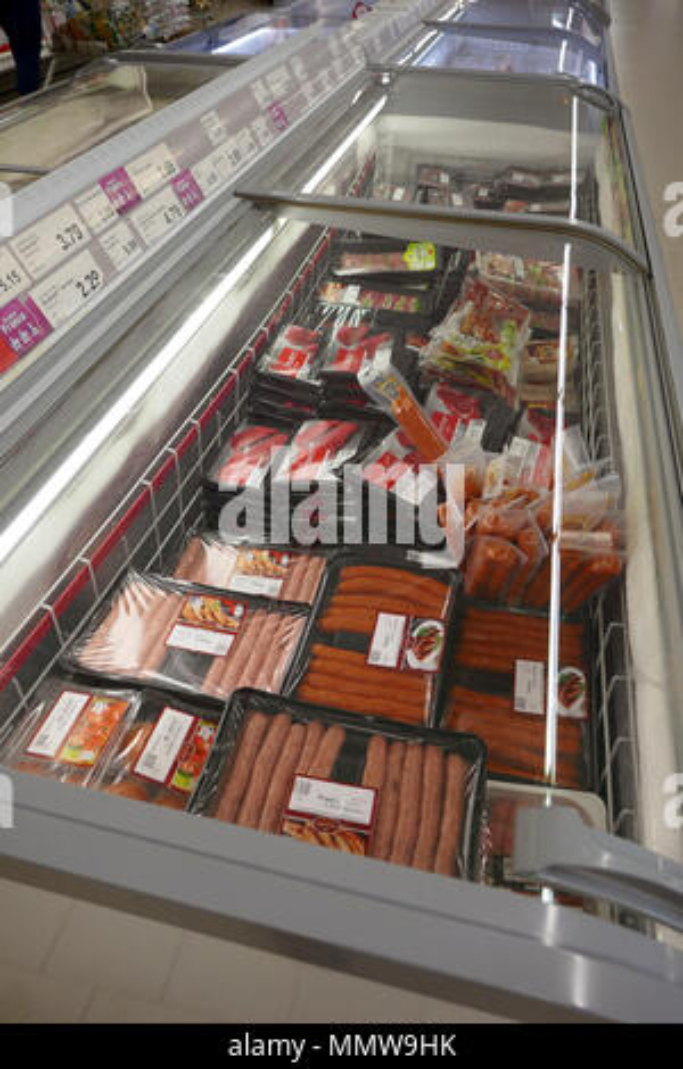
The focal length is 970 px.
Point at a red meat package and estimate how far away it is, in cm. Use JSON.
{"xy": [319, 451], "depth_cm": 139.9}
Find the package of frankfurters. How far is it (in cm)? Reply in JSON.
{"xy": [347, 783], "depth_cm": 99.0}
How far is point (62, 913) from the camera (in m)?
1.087
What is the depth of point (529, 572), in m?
1.198
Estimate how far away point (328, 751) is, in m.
1.014
